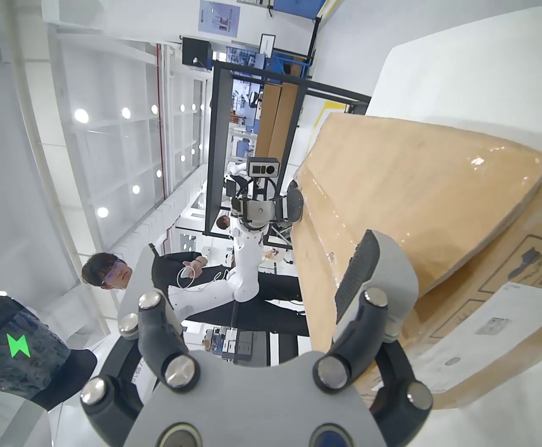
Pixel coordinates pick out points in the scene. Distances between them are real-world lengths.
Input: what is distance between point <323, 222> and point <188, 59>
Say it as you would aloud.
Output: one hundred fifty-eight inches
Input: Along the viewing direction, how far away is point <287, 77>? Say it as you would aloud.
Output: thirty inches
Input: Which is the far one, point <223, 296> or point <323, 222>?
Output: point <223, 296>
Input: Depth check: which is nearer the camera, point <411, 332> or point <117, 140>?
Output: point <411, 332>
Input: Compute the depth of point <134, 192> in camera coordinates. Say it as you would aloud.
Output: one hundred fifty-two inches
